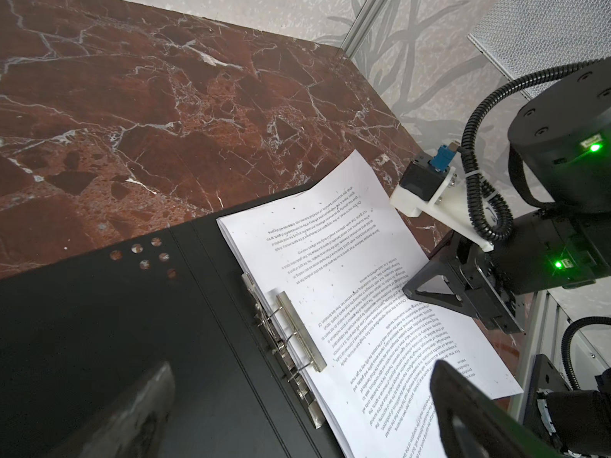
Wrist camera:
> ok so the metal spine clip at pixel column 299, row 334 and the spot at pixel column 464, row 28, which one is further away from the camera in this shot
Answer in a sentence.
Of the metal spine clip at pixel column 299, row 334 and the spot at pixel column 464, row 28, the one with the larger depth is the spot at pixel column 464, row 28.
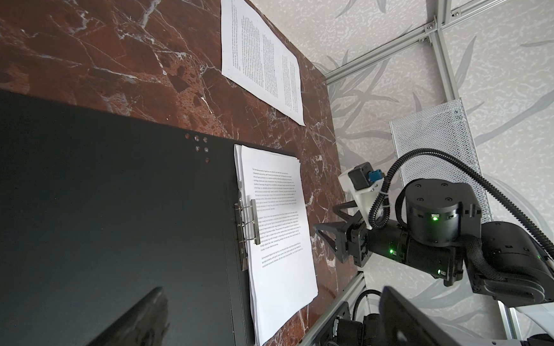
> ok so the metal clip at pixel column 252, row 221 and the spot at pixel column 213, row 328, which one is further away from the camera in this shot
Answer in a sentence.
Of the metal clip at pixel column 252, row 221 and the spot at pixel column 213, row 328, the one with the larger depth is the metal clip at pixel column 252, row 221.
